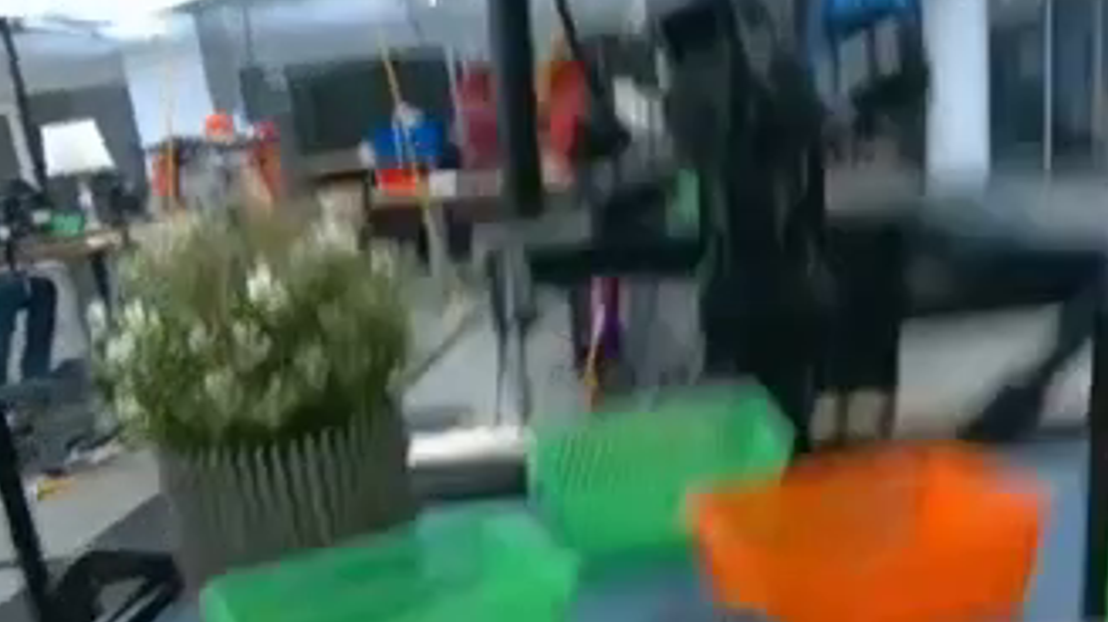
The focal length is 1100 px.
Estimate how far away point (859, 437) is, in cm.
72.7
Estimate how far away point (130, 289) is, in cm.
53.5
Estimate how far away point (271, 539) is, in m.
0.56
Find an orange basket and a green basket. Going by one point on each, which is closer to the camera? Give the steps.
Orange basket: pixel (879, 549), depth ≈ 49.5 cm
Green basket: pixel (630, 458), depth ≈ 68.1 cm
Depths: 49.5 < 68.1
Closer: orange basket
